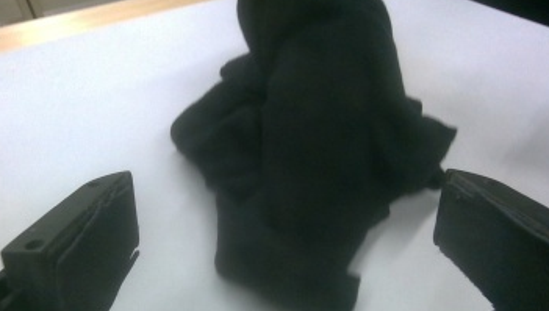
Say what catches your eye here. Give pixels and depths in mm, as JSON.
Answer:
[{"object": "cloth", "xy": [312, 157], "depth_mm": 170}]

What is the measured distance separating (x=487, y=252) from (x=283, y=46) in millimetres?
150

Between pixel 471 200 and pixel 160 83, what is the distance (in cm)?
26.4

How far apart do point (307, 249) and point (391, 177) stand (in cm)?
6.3

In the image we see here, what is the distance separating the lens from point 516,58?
0.38 meters

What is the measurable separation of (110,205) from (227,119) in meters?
0.12

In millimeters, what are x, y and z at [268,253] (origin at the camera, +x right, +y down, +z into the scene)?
(-3, 46, 156)

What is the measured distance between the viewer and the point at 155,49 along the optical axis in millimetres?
325

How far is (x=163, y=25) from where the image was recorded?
1.181 ft

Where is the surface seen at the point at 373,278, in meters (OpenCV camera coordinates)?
(0.053, 0.067, 0.185)

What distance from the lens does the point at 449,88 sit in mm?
328

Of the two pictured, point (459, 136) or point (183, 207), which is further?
point (459, 136)

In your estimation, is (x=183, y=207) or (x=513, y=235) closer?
(x=513, y=235)

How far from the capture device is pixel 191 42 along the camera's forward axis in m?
0.34

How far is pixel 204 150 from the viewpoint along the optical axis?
0.641 feet

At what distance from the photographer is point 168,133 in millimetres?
246

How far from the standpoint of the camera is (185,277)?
172mm

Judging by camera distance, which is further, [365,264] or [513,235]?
[365,264]
